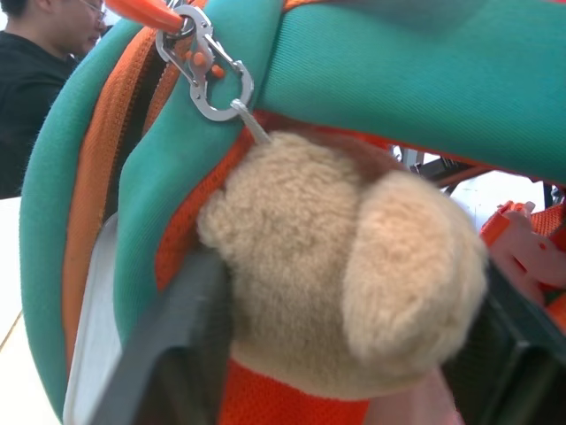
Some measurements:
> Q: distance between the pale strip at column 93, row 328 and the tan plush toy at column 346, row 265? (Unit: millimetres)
76 millimetres.
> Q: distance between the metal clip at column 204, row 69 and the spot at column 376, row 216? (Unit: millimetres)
53 millimetres.
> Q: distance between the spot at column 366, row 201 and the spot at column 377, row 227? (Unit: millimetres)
8 millimetres.
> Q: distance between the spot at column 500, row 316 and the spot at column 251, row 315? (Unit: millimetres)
49 millimetres.
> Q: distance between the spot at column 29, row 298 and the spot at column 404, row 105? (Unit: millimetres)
124 millimetres.
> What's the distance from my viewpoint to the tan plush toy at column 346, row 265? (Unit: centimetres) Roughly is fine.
7 centimetres.
